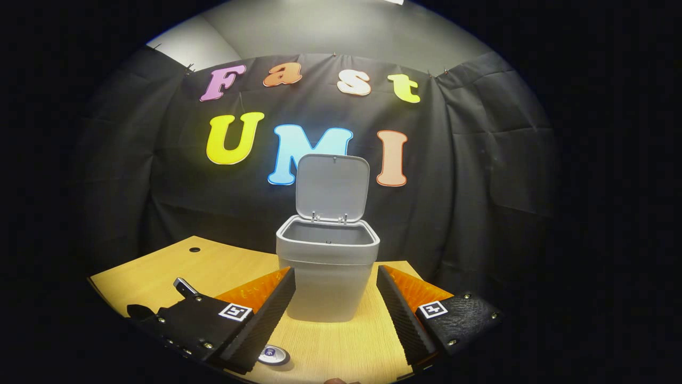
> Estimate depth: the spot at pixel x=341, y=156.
0.411 m.
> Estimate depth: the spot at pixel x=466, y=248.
0.628 m.
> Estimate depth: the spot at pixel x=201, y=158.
0.615 m.
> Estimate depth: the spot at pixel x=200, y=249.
0.527 m.
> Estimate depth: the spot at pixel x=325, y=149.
0.677 m.
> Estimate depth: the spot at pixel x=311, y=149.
0.671 m.
